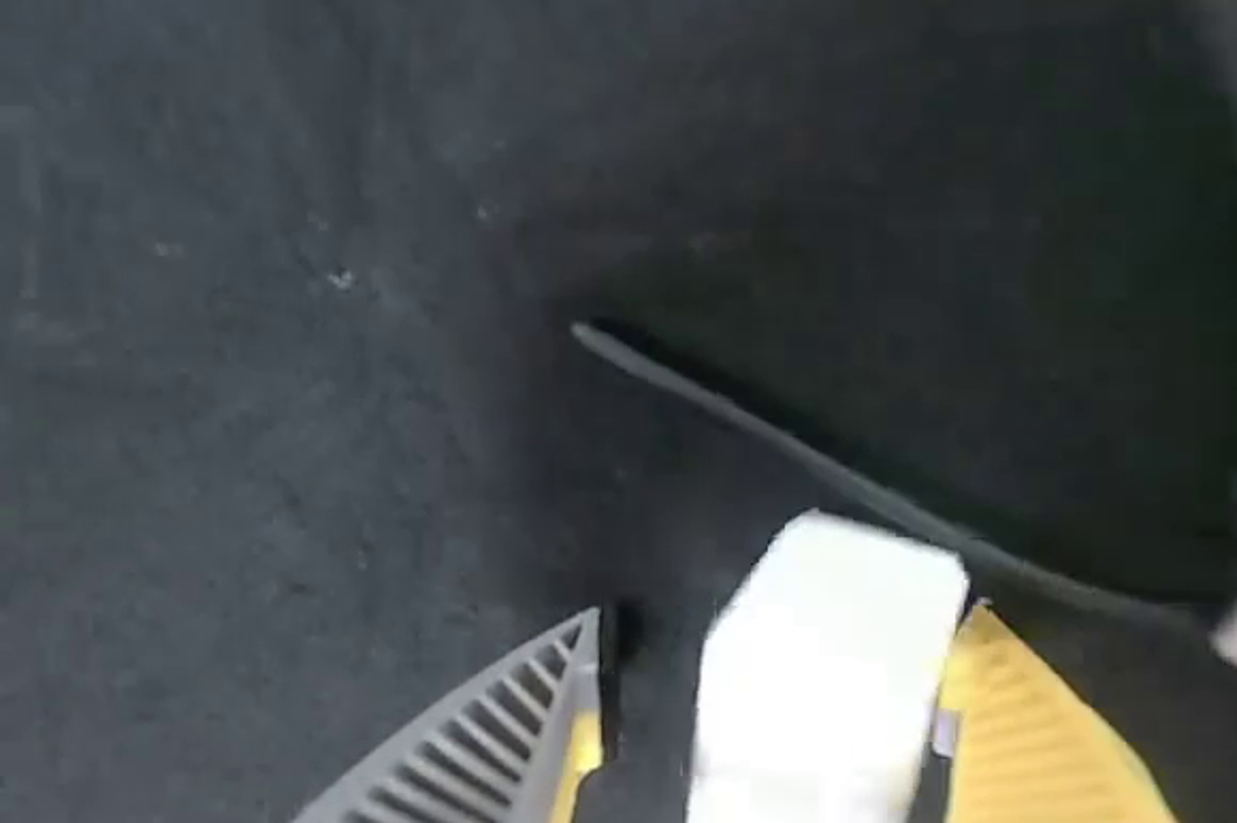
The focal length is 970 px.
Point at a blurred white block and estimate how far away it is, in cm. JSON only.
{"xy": [820, 738], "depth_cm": 9.4}
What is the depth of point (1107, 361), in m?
0.106
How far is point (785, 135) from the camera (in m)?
0.099
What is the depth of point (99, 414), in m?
0.112
